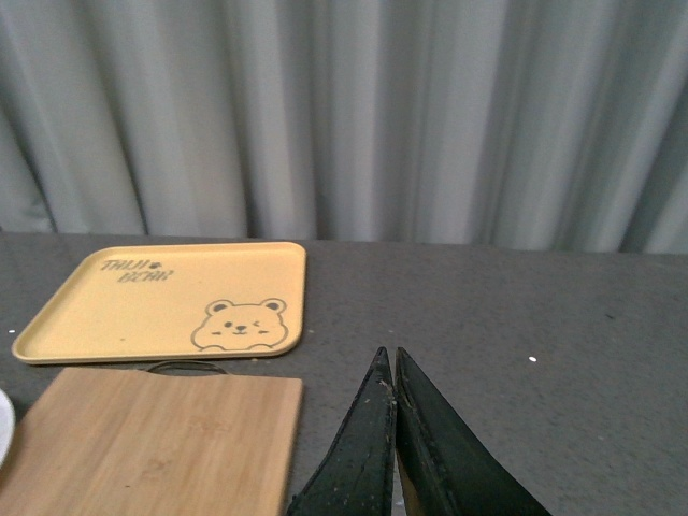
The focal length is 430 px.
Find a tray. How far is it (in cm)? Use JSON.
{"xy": [206, 300], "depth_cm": 53.3}
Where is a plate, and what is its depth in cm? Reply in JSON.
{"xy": [5, 405], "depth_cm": 36.3}
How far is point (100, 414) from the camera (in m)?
0.374
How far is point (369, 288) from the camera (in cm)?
55.4
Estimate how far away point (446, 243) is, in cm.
66.2
